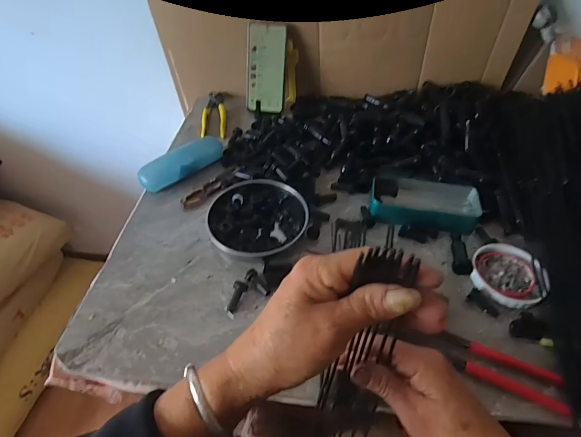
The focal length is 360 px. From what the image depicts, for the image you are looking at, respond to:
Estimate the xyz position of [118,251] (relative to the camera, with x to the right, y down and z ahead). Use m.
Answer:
(-0.240, 0.046, 0.501)

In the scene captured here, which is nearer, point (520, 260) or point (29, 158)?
point (520, 260)

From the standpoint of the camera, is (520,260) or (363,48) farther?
(363,48)

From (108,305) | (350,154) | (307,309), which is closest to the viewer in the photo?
(307,309)

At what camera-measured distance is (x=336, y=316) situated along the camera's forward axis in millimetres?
216

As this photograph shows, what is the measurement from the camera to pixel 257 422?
3.180ft

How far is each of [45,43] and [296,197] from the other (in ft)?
4.002

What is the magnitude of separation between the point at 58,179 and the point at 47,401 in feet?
2.298

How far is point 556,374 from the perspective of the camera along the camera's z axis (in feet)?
1.219

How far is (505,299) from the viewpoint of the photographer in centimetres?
43.5

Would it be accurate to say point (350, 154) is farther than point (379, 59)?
No

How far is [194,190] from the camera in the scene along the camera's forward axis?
56.9 centimetres

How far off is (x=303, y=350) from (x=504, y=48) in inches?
28.45

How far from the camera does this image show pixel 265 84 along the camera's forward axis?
2.419ft

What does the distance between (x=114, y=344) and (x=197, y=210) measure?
0.226 m

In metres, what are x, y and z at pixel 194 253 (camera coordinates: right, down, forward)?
(-0.132, 0.048, 0.491)

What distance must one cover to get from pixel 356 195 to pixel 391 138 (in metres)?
0.139

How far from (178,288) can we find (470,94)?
0.653 m

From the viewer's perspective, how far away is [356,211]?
546 millimetres

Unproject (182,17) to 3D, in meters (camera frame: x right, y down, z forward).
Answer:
(-0.231, -0.428, 0.765)

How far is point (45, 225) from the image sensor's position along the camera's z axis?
1097 mm

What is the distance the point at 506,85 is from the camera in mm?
743

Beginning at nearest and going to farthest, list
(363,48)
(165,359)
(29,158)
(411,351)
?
(411,351) < (165,359) < (363,48) < (29,158)
